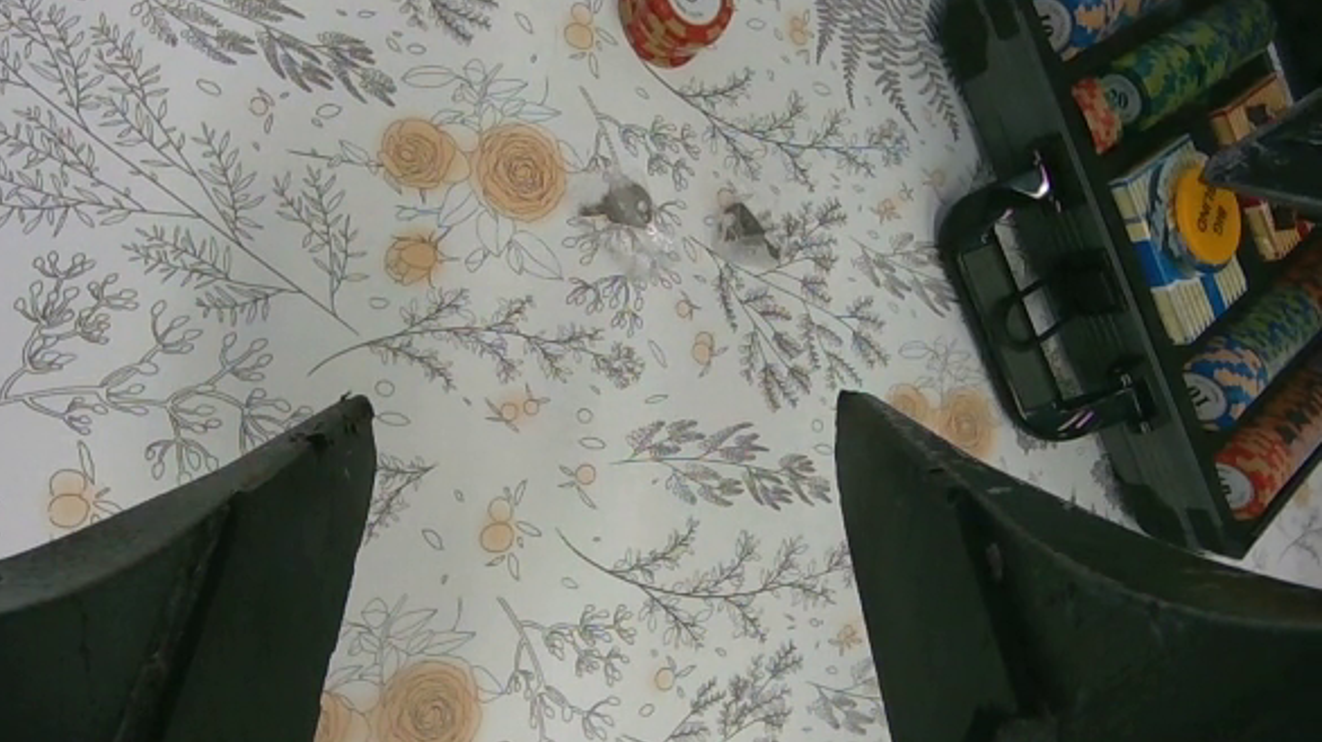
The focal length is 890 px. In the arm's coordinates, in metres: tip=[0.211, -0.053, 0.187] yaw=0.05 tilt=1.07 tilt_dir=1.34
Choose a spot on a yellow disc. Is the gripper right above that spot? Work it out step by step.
Yellow disc: at (1210, 213)
Going straight down, the gripper lands at: (369, 426)
Gap right in the picture ≈ 0.392 m
Gap up in the picture ≈ 0.104 m
Picture right, in the arm's axes = (cos(yaw), sin(yaw)) = (cos(0.05), sin(0.05)) = (0.999, 0.050)
Picture up, in the arm's axes = (-sin(yaw), cos(yaw)) = (-0.050, 0.999)
Move = gap right * picture right + gap up * picture up = 0.392 * (0.999, 0.050) + 0.104 * (-0.050, 0.999) = (0.386, 0.123) m
Goal = tip + move = (0.211, -0.053) + (0.386, 0.123) = (0.597, 0.070) m
Distance to move = sqrt(0.386^2 + 0.123^2) = 0.405 m
Lined up (within 0.02 m)? 0.405 >= 0.02, so no
